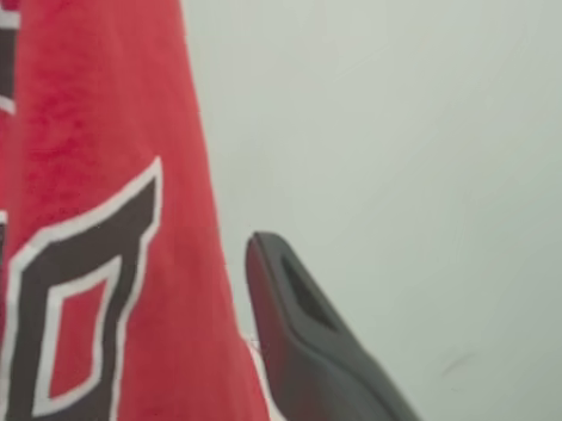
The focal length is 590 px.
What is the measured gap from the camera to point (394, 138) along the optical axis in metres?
0.558

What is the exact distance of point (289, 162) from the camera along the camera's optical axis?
611 mm

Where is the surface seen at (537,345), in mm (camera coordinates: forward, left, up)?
(564, -204, -112)

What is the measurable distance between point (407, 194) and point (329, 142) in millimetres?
81

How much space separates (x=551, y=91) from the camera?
0.498 m

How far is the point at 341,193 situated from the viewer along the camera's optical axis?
0.598m

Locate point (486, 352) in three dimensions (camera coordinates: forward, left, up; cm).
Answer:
(58.7, -17.2, -12.5)

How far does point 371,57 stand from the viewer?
0.543m

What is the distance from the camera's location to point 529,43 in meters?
0.493

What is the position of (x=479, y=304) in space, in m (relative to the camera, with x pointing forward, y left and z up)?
(0.576, -0.163, -0.082)

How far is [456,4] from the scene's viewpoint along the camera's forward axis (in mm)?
503

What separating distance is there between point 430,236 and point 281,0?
246 millimetres

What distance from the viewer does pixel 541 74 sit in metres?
0.496

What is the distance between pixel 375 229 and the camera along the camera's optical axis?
0.593 metres

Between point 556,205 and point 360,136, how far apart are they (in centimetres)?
15.5
